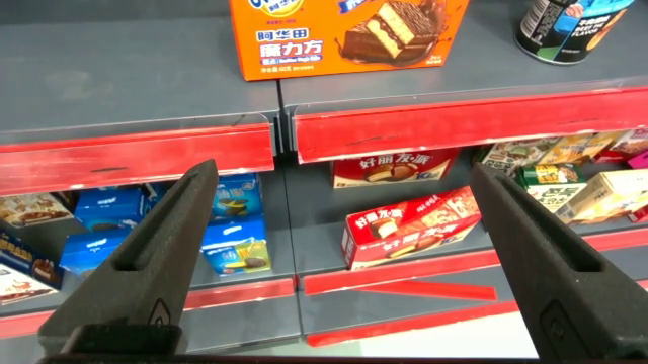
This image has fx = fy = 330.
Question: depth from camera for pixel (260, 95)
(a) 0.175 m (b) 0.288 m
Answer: b

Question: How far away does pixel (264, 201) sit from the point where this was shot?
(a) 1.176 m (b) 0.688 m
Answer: b

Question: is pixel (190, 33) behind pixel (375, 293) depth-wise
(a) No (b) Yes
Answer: a

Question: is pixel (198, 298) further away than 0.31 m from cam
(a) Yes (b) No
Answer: a

